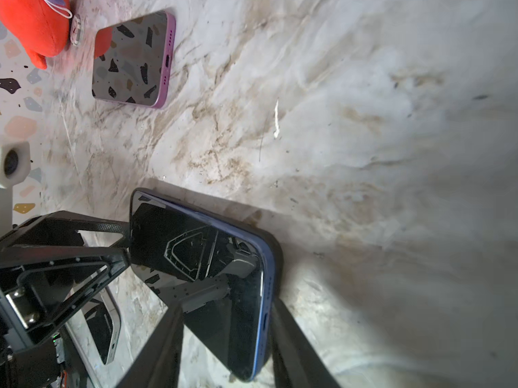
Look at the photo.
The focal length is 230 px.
The forward distance from the fingertips along the gripper's pointing direction to the purple phone at pixel <134, 58> is 17.5 cm.
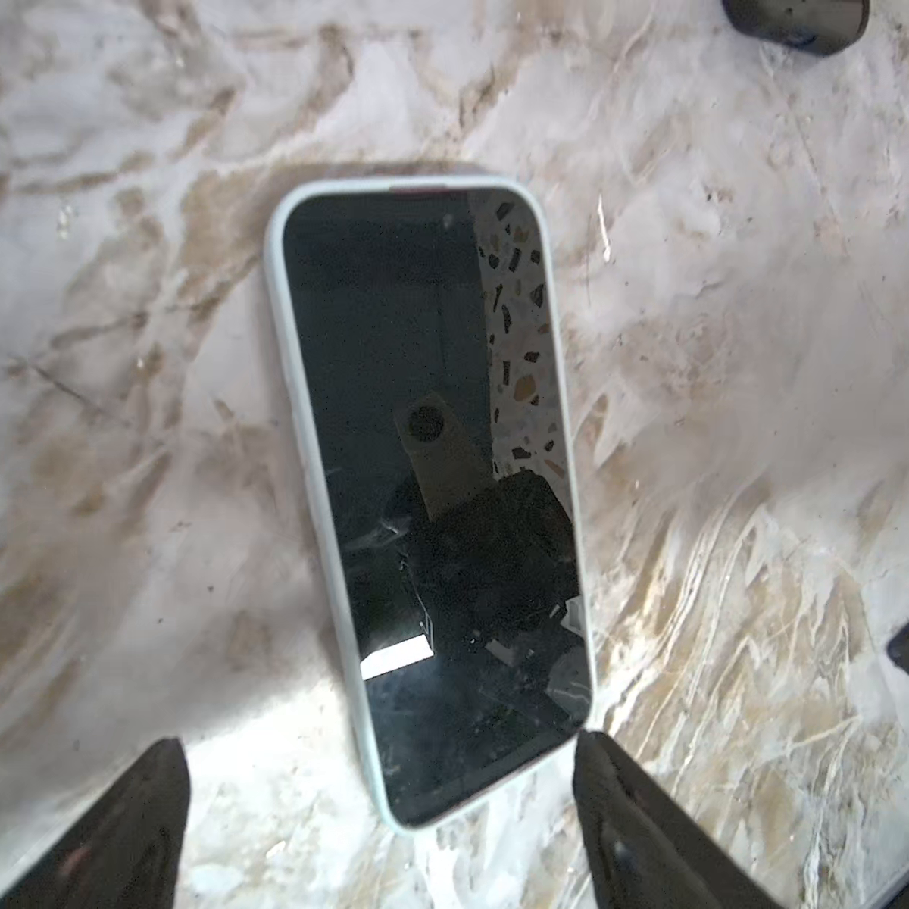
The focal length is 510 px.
The forward distance from the fingertips along the gripper's pointing direction to the pale phone case at pixel <300, 395> is 4.8 cm.
